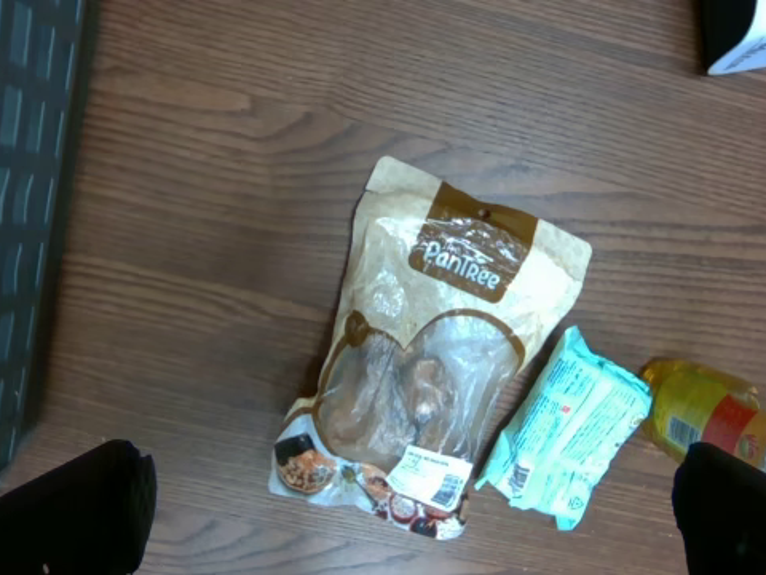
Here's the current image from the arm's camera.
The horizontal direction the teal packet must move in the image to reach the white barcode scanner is right.
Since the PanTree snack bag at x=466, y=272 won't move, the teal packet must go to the left in the image to meet it.
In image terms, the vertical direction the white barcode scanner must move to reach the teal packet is down.
